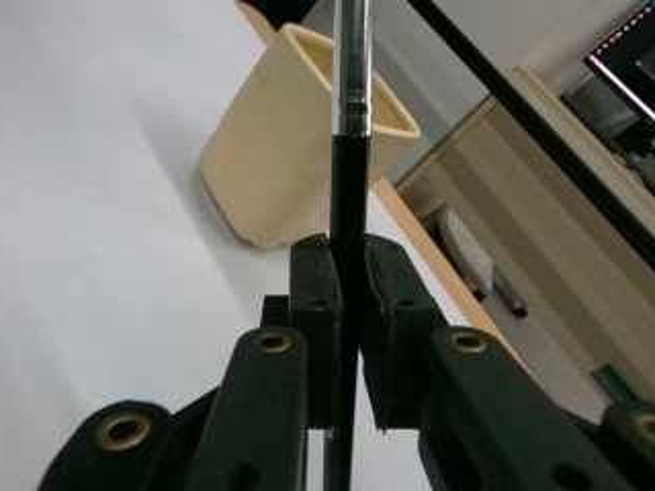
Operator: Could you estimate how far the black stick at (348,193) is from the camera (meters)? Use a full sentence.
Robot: The black stick at (348,193) is at a depth of 0.094 m.
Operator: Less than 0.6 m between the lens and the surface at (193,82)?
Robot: Yes.
